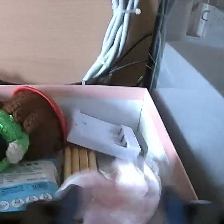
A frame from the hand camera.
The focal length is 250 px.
lens-to-pink-and-white frilly cloth at 117,203 distance ... 12.7 cm
the white plug at 105,137 len ... 7.5 cm
